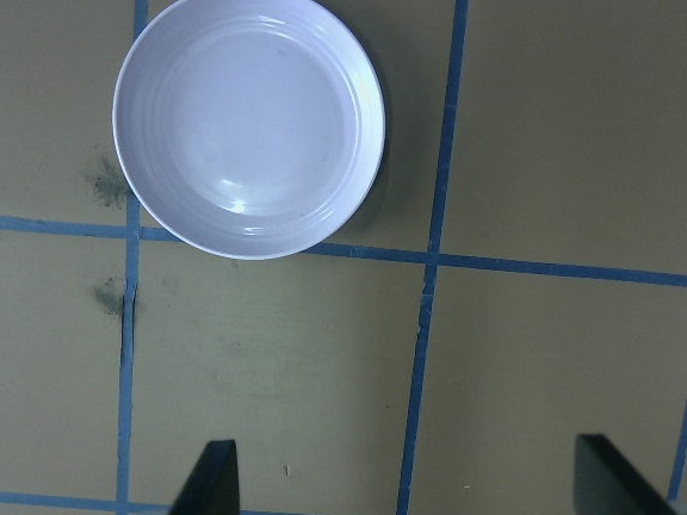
Input: In this image, which is closer: the point at (346,41) or the point at (657,476)?
Output: point at (346,41)
Input: Between the point at (427,190) and the point at (235,215), what's the distance (millimeters)?
Output: 155
Input: How far does the camera sit from the point at (444,410) (millimeters)?
Output: 472
